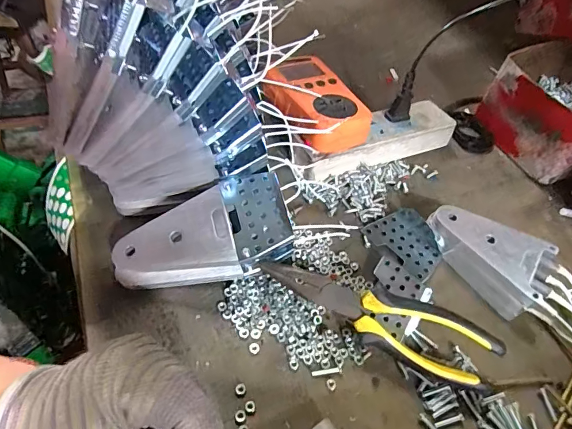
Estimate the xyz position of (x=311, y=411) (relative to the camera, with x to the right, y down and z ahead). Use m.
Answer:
(0.018, 0.135, 0.286)

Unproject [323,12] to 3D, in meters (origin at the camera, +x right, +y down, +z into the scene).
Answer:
(0.056, -0.307, 0.631)

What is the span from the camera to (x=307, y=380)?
298 millimetres

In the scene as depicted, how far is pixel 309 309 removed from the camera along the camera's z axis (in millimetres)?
330

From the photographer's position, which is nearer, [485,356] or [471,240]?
[485,356]

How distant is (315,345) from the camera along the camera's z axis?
313 millimetres

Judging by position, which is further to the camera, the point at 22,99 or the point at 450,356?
the point at 22,99

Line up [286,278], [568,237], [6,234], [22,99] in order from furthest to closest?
[22,99]
[6,234]
[568,237]
[286,278]

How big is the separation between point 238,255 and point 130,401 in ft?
0.422

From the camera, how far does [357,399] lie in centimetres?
29.6

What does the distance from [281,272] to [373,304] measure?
0.073m

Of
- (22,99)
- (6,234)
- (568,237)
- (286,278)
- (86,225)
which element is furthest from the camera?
(22,99)

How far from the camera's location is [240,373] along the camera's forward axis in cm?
29.4

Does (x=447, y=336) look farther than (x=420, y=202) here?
No

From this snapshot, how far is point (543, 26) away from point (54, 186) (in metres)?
0.656

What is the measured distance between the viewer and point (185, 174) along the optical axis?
0.342 meters

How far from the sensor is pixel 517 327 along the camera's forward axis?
1.149ft

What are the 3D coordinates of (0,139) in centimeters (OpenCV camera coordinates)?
(-93.8, -24.7, 136.5)

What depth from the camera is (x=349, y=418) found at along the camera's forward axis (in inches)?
11.29

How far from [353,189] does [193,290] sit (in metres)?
0.184

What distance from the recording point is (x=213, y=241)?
31.5cm

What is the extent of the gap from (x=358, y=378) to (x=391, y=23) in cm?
56.6

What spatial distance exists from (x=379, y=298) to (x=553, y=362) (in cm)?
15.7
